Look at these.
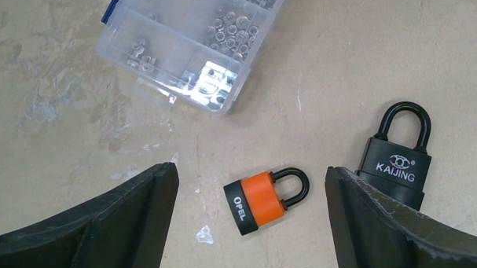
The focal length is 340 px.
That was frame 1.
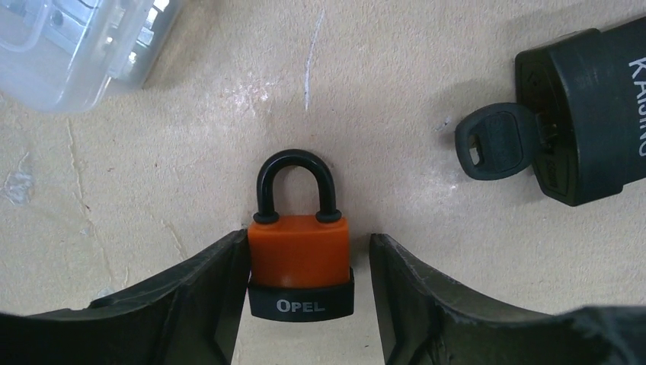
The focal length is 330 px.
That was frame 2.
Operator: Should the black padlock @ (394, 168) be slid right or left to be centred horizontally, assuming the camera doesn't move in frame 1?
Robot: left
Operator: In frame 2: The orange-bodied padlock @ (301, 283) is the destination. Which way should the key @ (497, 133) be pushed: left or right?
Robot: left
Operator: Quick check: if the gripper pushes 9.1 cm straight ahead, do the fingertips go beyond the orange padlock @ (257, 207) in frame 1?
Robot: yes
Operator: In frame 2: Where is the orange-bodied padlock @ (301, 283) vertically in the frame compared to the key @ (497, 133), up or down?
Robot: down
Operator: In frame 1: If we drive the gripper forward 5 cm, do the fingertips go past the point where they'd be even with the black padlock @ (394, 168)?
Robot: no
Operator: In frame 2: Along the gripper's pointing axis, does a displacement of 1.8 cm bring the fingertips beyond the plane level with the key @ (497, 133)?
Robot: yes
